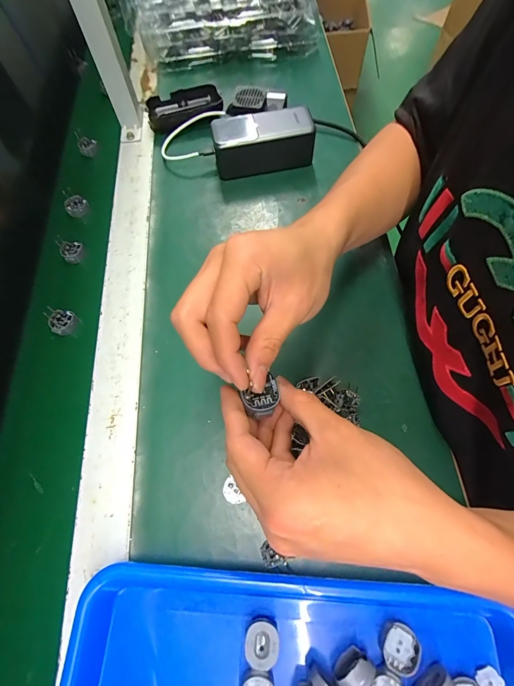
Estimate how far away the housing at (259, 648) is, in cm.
24.5
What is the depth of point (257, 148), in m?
0.405
